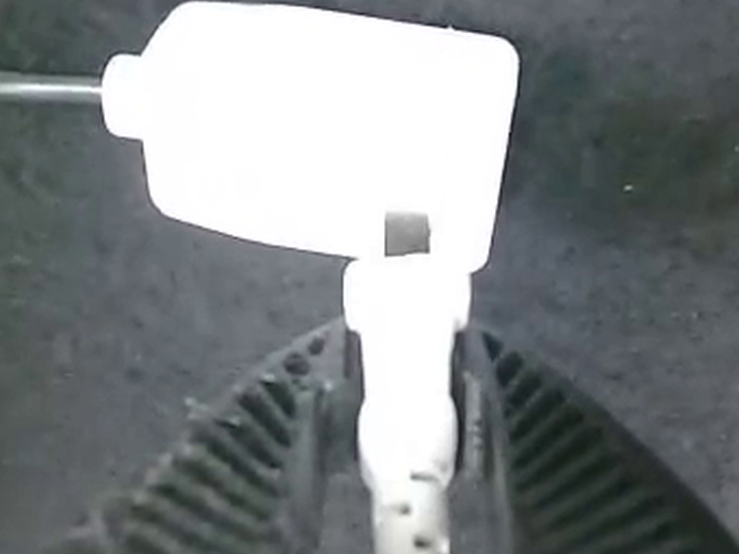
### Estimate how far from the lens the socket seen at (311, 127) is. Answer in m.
It's about 0.131 meters away.

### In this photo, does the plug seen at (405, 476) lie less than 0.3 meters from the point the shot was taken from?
yes

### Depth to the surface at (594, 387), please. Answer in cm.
Looks like 17.7 centimeters.

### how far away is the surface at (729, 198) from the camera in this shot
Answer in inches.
Its depth is about 5.8 inches.

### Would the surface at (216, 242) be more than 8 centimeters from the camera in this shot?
yes

